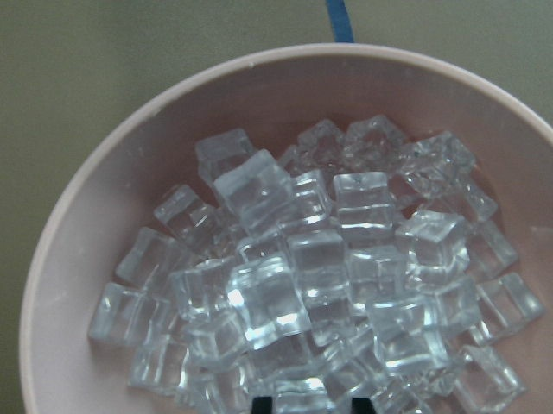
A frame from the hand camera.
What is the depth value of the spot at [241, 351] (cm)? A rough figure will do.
17

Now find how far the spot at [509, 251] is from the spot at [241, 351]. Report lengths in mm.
122

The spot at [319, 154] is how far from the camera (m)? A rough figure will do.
0.18

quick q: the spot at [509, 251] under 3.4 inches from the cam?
No.

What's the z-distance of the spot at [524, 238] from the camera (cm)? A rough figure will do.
16

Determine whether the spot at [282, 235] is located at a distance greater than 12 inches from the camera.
No.

